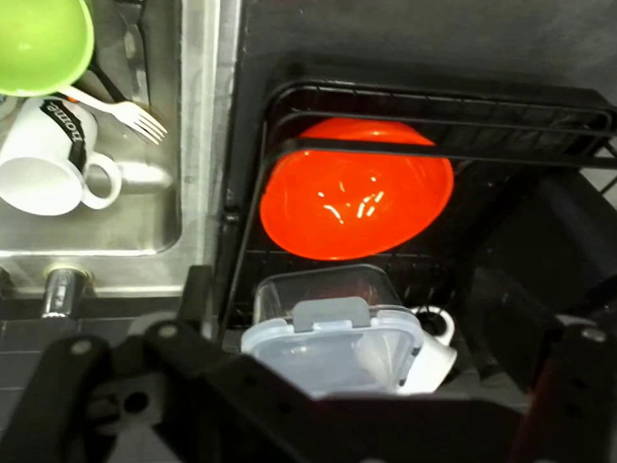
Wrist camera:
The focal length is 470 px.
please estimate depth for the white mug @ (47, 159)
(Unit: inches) 17.7
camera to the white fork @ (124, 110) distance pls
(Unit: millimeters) 523
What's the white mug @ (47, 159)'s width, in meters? 0.132
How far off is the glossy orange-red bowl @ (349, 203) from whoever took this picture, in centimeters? 38.4
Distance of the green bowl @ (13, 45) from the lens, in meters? 0.418
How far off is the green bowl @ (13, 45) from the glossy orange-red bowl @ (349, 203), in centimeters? 32.6
